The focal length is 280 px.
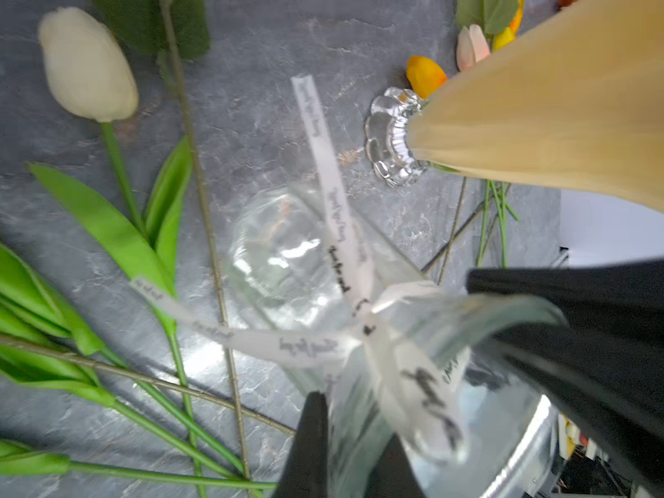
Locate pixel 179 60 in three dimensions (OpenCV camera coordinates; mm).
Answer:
(-93, -108, 173)

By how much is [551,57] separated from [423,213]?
19.5 cm

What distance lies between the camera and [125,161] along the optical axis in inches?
6.84

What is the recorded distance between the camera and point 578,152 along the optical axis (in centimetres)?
14.2

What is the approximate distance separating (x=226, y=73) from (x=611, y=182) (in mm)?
242

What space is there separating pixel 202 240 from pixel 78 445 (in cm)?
14.0

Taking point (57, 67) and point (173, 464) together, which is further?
point (173, 464)

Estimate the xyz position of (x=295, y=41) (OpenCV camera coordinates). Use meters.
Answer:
(-0.028, -0.153, 0.219)

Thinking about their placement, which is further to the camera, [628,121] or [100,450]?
[100,450]

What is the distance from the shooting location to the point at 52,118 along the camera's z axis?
155mm

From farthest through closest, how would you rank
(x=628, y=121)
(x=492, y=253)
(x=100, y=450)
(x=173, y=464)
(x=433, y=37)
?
(x=492, y=253) > (x=433, y=37) > (x=173, y=464) > (x=100, y=450) > (x=628, y=121)

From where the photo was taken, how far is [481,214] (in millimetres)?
398

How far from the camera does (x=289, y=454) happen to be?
70mm

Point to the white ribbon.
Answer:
[318,130]

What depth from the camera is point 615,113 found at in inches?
4.66

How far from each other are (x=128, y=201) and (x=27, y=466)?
14.4 cm

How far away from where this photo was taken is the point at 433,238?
34.5 cm

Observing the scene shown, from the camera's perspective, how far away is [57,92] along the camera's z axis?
0.138 metres
